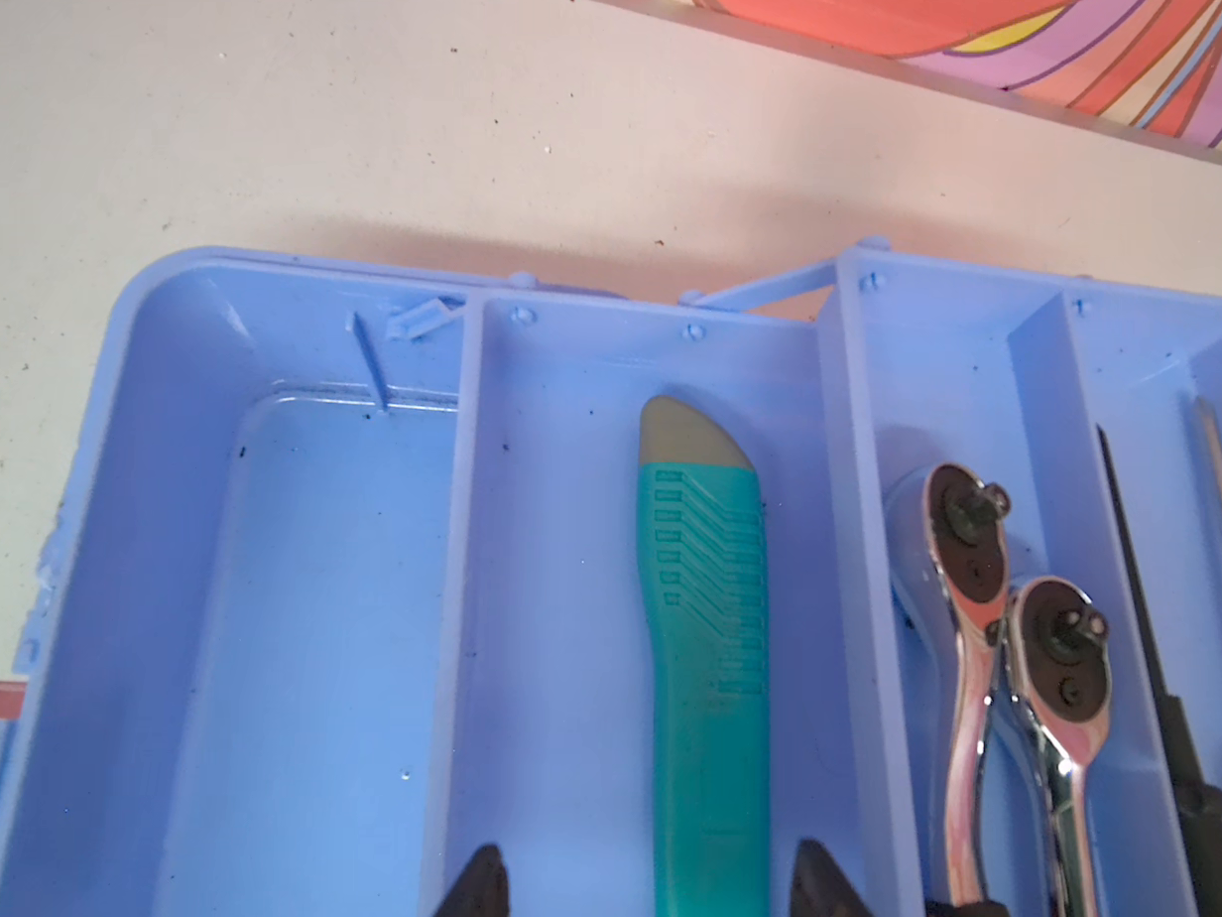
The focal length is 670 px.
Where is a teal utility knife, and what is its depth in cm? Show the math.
Position in the image: (698, 491)
Endpoints: (654, 749), (768, 744)
Apparent size = √((768 - 654)² + (749 - 744)²) = 114 px
Real size ≈ 2.8 cm
Depth = focal length · real size / apparent size = 670 · 2.8 / 114 = 16.5 cm
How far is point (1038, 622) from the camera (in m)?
0.142
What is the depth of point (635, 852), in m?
0.160
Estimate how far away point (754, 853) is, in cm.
15.4
